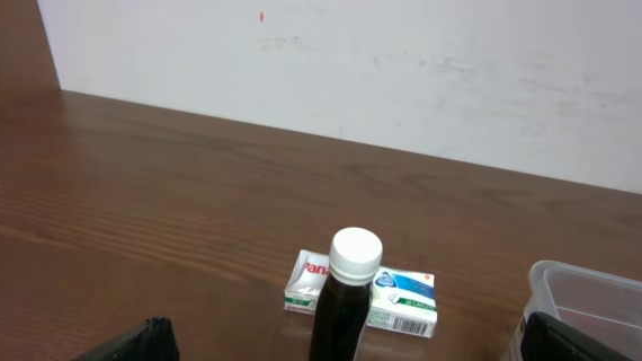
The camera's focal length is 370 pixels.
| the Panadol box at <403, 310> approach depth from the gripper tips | 15 centimeters |
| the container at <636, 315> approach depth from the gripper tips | 12 centimeters |
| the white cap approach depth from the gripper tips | 11 centimeters |
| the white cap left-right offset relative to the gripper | right 1 centimeter |
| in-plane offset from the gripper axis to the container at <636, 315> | right 20 centimeters / down 10 centimeters |
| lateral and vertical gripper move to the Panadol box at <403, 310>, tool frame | right 5 centimeters / down 12 centimeters |
